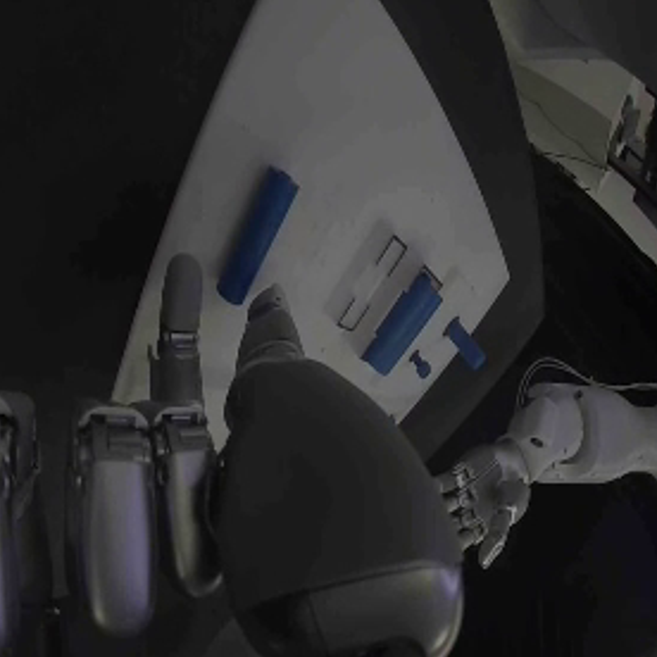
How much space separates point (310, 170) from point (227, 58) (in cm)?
5.6

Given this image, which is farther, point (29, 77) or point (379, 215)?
point (379, 215)

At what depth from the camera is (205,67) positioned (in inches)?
3.78

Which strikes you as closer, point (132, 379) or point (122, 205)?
point (122, 205)

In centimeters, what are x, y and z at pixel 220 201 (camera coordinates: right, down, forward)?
(-4.2, -4.3, 12.4)

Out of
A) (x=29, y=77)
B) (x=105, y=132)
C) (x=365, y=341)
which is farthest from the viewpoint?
(x=365, y=341)

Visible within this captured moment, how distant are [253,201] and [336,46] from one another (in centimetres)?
6.5

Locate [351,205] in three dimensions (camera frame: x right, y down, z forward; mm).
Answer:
(14, -52, 171)

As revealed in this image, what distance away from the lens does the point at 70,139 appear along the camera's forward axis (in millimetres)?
77

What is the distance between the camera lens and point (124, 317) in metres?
0.124

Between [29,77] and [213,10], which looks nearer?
[29,77]

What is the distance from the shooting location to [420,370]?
0.302 meters

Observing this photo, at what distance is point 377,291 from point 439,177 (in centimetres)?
7.4

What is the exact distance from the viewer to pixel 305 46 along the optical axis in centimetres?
11.2

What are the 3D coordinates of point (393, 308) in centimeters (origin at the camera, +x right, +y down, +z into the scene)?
(4.4, -1.1, 22.0)

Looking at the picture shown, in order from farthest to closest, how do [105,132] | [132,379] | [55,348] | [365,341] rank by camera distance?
[365,341], [132,379], [55,348], [105,132]

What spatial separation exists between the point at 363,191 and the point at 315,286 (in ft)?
0.167

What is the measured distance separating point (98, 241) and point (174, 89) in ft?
0.183

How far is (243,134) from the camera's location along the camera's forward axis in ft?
0.380

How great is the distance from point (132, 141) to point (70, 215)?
33 millimetres

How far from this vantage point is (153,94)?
8.9 cm

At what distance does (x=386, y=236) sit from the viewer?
7.95 inches

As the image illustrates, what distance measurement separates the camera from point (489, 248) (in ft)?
1.015
